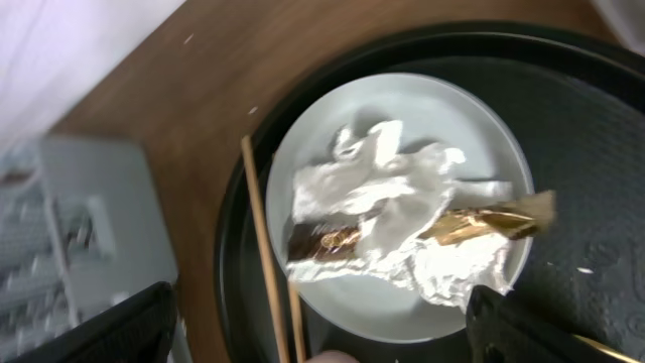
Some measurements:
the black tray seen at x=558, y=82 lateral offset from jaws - 147 mm right
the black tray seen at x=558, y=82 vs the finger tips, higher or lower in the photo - higher
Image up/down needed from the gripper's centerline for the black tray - up
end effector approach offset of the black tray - 136 mm
